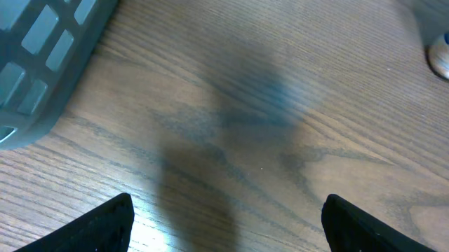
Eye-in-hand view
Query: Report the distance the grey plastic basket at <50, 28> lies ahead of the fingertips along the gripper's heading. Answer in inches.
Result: ~2.9 in
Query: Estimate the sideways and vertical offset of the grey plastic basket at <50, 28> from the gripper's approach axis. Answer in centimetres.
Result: left 10.2 cm, up 6.6 cm
